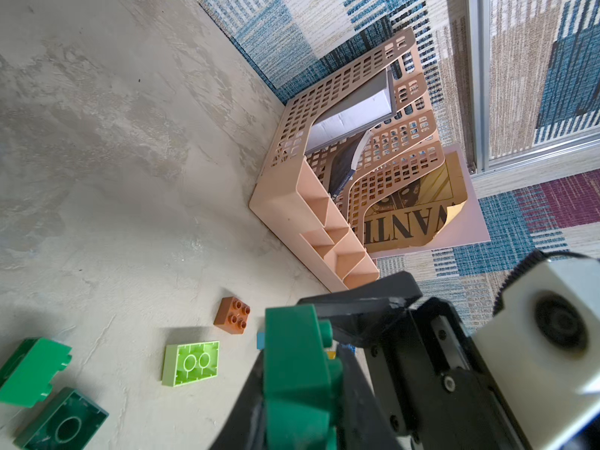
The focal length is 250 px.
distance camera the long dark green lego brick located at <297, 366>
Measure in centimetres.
7.2 centimetres from the camera.
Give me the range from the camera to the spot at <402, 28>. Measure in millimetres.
Estimated at 442 millimetres.
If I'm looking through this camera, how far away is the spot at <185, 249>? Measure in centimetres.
Depth: 28.4 centimetres.
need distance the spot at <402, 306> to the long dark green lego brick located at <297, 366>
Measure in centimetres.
They're about 9.6 centimetres apart.
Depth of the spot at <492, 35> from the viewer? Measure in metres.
The spot at <492, 35> sits about 0.462 metres away.
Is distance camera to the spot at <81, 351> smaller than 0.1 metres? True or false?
False
